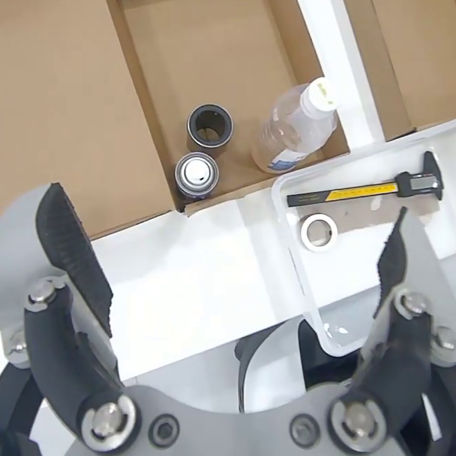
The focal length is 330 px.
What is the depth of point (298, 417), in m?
0.061
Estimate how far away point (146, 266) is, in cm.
40.9
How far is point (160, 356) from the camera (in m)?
0.403
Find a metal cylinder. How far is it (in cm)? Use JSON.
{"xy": [209, 125], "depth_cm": 39.1}
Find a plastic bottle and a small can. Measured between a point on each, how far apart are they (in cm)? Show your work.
Plastic bottle: at (301, 122), depth ≈ 29.6 cm
Small can: at (197, 173), depth ≈ 32.4 cm
Gap across the image ≈ 10.6 cm
Depth gap = 32.4 - 29.6 = 2.8 cm
Distance = sqrt(gap across the image^2 + depth gap^2) = sqrt(10.6^2 + 2.8^2) = 11.0 cm
